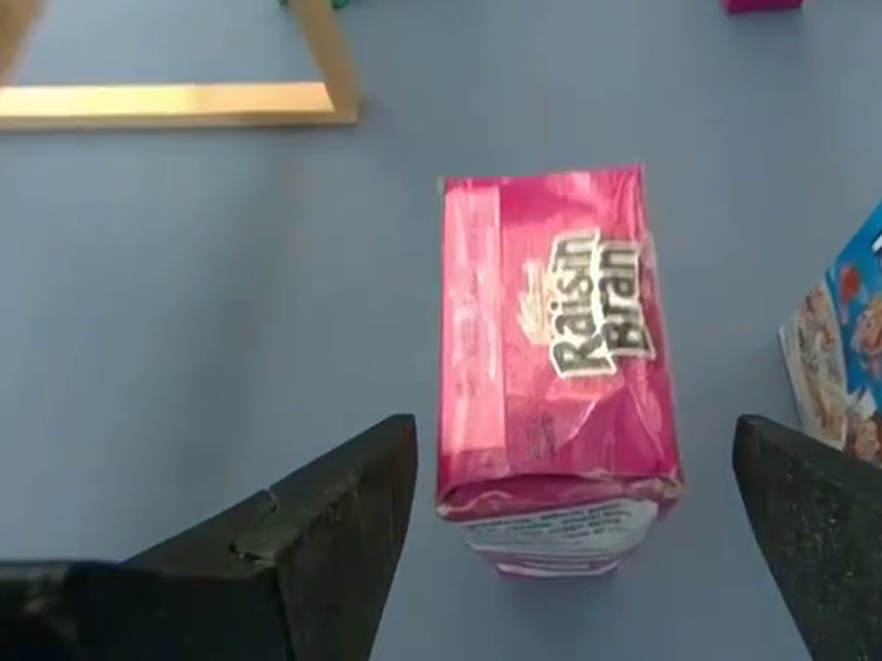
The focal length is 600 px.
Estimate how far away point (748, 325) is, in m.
0.241
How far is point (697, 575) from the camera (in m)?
0.202
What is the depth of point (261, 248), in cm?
26.7
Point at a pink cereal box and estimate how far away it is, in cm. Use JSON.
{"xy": [561, 465], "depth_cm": 9.4}
